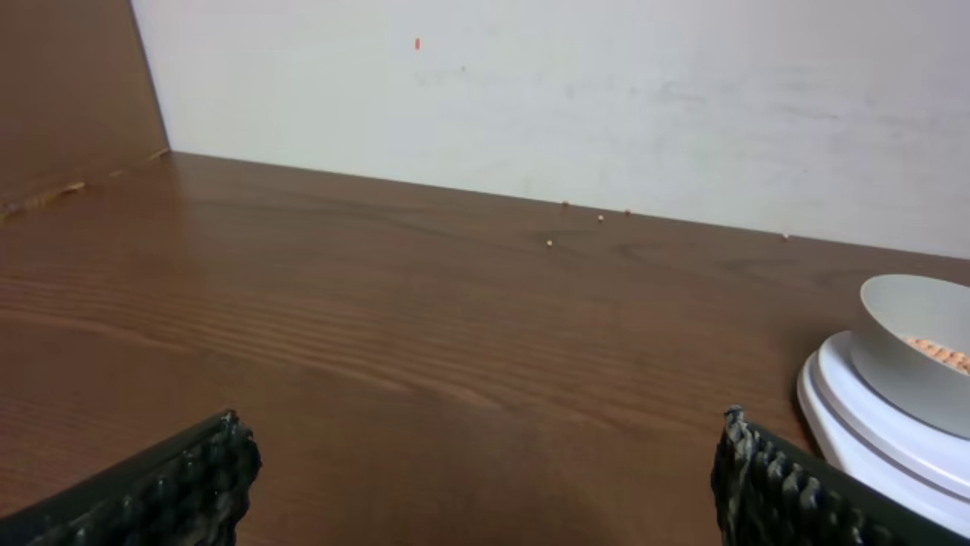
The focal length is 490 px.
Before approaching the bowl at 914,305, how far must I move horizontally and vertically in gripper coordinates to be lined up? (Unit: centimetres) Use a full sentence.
To center the bowl at 914,305 on the tool axis, the gripper moves 30 cm right and 10 cm down.
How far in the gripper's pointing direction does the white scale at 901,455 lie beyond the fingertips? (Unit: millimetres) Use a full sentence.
The forward distance from the fingertips along the gripper's pointing direction to the white scale at 901,455 is 127 mm.
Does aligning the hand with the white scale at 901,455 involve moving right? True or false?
True
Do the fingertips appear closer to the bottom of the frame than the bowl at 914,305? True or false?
True.
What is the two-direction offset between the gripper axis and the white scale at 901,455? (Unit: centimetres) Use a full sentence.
The in-plane displacement from the gripper axis to the white scale at 901,455 amounts to 23 cm right and 14 cm down.
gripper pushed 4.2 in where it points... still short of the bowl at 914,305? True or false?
True
